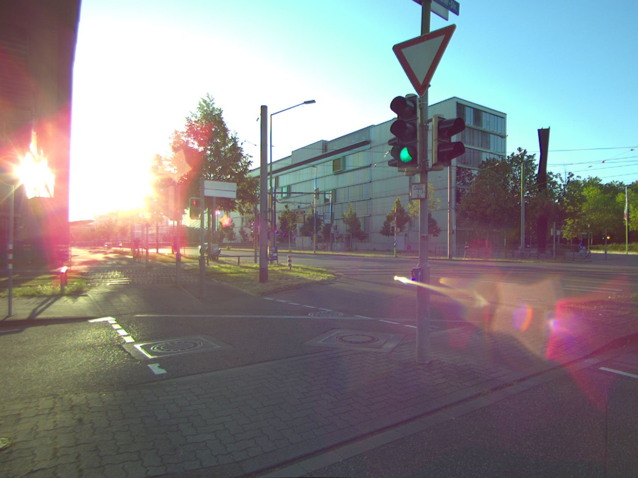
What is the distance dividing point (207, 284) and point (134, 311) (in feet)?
14.9

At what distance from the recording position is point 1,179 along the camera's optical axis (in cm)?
806

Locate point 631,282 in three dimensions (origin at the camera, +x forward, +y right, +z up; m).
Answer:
(13.74, 10.79, -1.44)

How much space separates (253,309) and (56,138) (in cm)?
1989

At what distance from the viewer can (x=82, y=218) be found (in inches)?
2695

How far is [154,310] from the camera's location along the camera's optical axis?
912cm

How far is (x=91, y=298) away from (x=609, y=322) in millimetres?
11650

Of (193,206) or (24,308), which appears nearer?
(24,308)

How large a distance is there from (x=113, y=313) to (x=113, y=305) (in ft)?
3.36

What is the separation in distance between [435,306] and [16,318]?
8834mm

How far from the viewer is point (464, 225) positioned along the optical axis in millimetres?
70858

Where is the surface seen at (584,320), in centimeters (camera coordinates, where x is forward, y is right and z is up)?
(668, 447, -133)

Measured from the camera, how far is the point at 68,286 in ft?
40.2

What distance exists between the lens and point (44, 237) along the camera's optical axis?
29944 mm

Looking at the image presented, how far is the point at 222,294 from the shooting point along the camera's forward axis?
11.9 m

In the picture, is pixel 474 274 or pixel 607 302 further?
pixel 474 274

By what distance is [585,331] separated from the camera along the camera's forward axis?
601 cm

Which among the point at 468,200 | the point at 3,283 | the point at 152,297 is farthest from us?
the point at 468,200

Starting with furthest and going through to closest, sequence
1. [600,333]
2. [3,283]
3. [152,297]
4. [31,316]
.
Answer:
[3,283]
[152,297]
[31,316]
[600,333]

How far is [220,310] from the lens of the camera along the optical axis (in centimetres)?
904

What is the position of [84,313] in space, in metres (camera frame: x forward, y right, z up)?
(8.61, -5.21, -1.59)

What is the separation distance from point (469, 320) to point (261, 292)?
22.2 feet

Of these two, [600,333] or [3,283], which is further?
[3,283]
